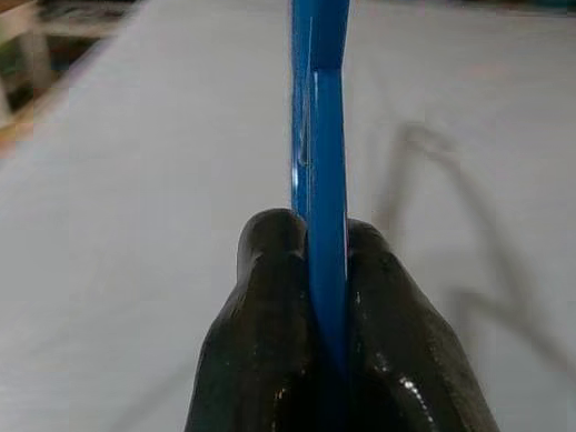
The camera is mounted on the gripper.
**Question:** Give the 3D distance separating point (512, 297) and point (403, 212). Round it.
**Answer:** Somewhere around 0.06 m.

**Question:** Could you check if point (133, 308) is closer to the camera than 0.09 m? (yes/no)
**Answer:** no

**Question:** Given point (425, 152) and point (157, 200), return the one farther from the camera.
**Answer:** Point (425, 152).

